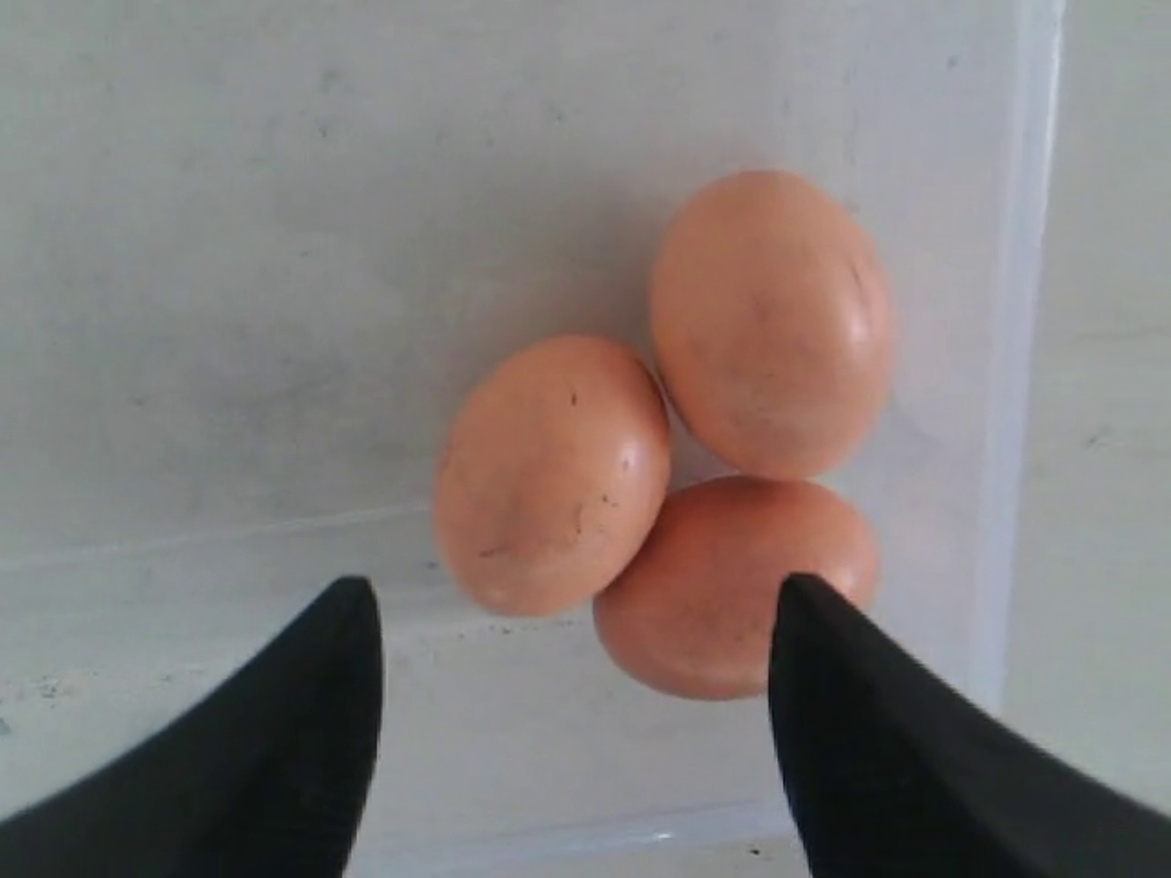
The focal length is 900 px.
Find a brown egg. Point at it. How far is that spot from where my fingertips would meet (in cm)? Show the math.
Where the fingertips would meet: at (578, 639), depth ~ 12.0 cm
Brown egg: at (685, 621), depth ~ 16.4 cm
Forward = object depth - fingertip depth = 16.4 - 12.0 = 4.4 cm
Right of the fingertips ~ 1.9 cm
Down from the fingertips ~ 0.8 cm
Total distance = sqrt(forward**2 + right**2 + down**2) = sqrt(4.4**2 + 1.9**2 + 0.8**2) = 4.9 cm
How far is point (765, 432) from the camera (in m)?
0.151
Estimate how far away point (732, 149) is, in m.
0.176
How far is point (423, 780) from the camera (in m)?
0.239
